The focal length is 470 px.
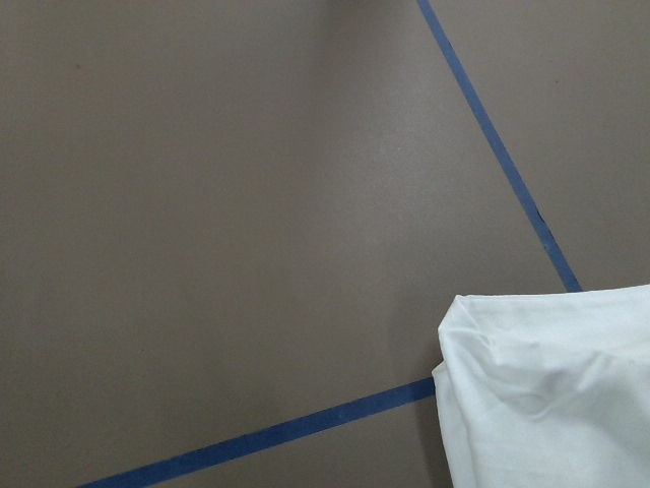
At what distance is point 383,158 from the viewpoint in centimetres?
33.0

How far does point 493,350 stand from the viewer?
0.270 meters

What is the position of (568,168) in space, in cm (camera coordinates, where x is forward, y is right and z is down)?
(33.6, 17.3, -5.6)

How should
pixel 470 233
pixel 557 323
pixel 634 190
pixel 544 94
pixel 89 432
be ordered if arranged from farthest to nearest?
pixel 544 94, pixel 634 190, pixel 470 233, pixel 557 323, pixel 89 432

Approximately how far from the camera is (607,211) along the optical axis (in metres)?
0.324

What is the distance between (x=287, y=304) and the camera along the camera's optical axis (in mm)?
285

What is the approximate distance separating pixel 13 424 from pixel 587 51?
1.557 feet

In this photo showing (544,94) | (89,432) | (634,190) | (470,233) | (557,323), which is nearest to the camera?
(89,432)

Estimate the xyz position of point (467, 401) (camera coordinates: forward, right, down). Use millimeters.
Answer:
(260, 78, 85)

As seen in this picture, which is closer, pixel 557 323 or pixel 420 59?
pixel 557 323

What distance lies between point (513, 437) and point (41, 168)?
0.333 metres

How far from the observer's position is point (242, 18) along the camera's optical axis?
37.3cm

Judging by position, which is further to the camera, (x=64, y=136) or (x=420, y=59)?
(x=420, y=59)

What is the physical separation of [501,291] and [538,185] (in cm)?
8.7

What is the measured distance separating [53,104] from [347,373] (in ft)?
0.900

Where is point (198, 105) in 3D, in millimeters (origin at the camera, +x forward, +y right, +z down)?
(338, -91, -101)

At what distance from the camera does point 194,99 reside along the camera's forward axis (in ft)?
1.113

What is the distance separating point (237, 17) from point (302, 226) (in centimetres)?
18.9

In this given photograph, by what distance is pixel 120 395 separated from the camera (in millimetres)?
259

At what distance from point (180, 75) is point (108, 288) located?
0.166 meters

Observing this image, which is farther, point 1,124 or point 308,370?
point 1,124

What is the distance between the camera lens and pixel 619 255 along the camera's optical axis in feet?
1.021

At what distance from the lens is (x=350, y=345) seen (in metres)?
0.277
